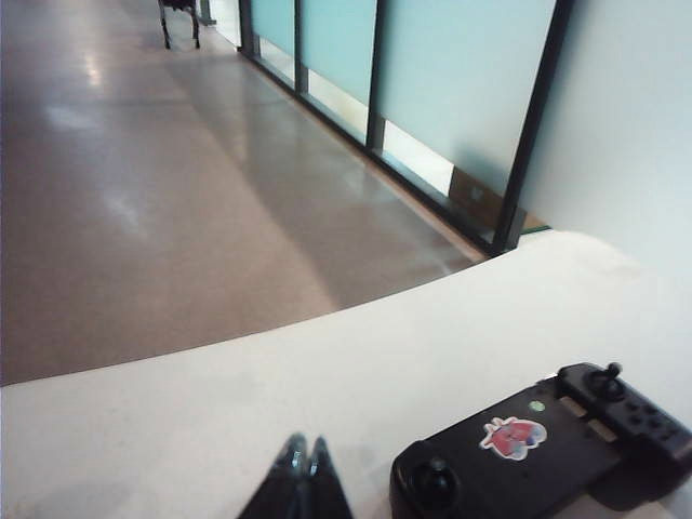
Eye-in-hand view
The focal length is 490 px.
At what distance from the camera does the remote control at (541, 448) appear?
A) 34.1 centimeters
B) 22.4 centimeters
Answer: A) 34.1 centimeters
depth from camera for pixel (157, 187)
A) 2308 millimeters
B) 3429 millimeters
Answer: A) 2308 millimeters
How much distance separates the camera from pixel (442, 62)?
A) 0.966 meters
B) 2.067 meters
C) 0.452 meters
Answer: B) 2.067 meters
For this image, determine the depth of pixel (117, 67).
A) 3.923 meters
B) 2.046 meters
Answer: A) 3.923 meters
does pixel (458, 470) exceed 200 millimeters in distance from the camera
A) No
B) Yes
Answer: B) Yes
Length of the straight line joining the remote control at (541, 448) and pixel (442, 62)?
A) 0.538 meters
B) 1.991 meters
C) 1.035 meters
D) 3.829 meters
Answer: B) 1.991 meters
